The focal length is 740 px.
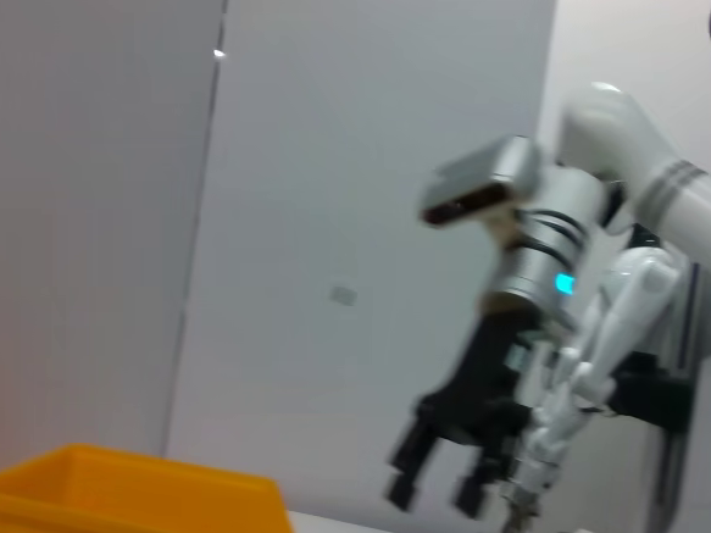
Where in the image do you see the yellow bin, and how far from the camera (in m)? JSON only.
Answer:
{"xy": [126, 499], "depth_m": 0.614}

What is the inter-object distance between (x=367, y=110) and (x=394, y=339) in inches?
11.01

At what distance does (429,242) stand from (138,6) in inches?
16.08

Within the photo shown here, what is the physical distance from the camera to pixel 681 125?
2.255m

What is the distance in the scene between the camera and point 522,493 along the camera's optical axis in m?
2.049

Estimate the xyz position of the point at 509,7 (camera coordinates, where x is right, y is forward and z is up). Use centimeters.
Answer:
(17.9, 87.5, 30.2)

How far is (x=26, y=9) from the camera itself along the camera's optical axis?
580 millimetres

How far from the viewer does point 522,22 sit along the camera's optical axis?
0.873 meters

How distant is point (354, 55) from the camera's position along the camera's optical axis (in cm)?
90.0

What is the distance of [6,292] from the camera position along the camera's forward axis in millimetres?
603

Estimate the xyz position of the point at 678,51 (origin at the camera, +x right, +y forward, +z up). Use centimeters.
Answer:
(96.4, 225.1, 64.2)

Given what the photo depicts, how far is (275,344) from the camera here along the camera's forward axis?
918 millimetres

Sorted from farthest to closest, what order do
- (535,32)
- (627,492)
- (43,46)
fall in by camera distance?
(627,492), (535,32), (43,46)

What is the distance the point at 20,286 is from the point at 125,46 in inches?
10.09

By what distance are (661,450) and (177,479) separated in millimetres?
1756

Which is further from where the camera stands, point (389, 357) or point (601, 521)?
point (601, 521)

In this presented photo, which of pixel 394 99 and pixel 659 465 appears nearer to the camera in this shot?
pixel 394 99

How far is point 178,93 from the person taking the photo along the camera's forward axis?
838 millimetres
